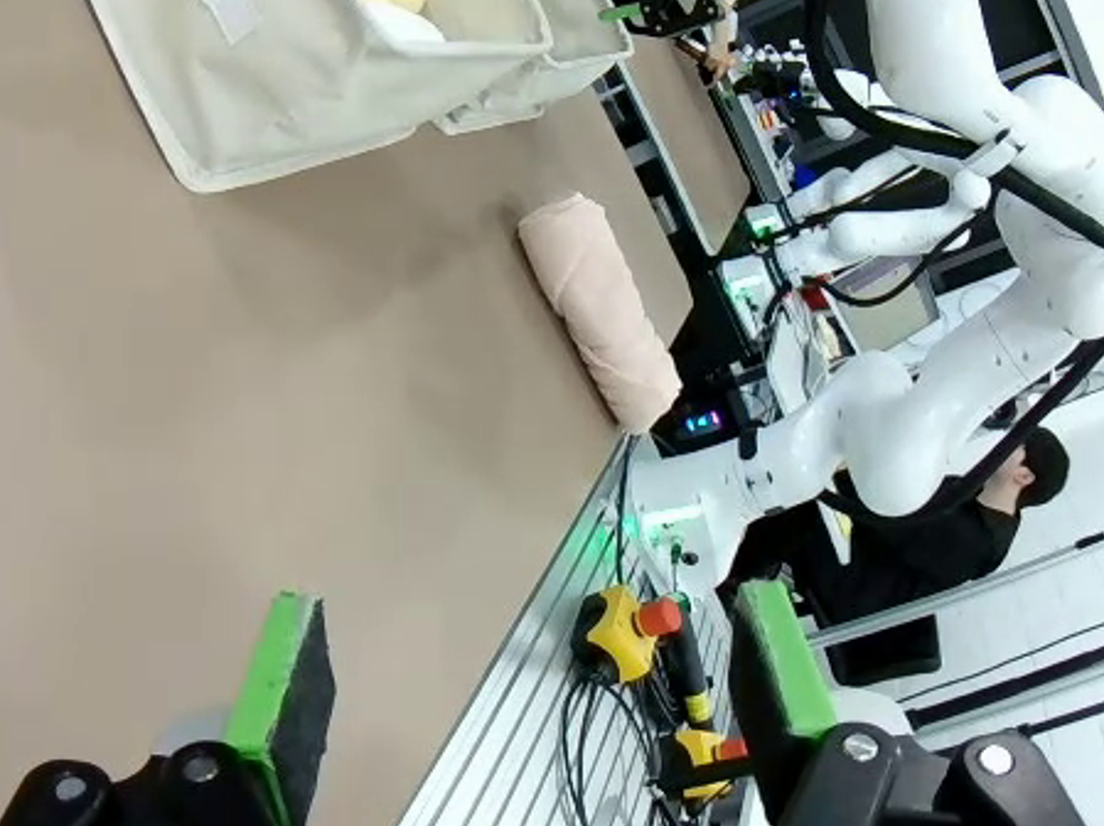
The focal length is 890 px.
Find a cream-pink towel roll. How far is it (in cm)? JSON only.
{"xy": [574, 249], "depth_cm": 74.7}
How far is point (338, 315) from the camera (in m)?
0.51
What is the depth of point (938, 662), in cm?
248.9
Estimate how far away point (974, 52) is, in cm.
58.5
